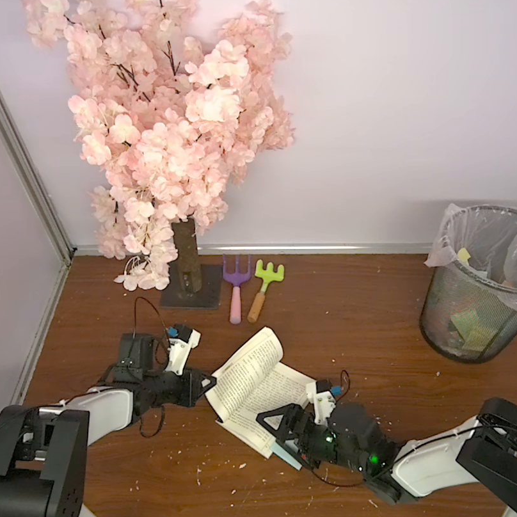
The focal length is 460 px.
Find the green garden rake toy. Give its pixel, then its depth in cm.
(267, 274), 117.6 cm
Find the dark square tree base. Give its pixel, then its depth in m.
(208, 295), 1.146 m
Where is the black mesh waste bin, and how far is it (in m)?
(466, 317), 0.940 m
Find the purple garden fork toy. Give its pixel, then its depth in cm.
(236, 279), 116.9 cm
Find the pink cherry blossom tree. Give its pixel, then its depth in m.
(166, 119), 0.688 m
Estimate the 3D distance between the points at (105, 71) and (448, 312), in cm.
77.7
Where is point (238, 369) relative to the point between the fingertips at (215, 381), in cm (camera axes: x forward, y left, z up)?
0.2, -4.7, 2.3
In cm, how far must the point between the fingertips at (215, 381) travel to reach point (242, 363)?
6.4
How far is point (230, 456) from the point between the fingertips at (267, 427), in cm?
10.0
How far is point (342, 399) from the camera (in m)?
0.855
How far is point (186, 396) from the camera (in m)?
0.833
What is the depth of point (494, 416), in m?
0.521
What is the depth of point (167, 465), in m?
0.881
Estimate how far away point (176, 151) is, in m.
0.622
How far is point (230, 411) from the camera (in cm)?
90.7
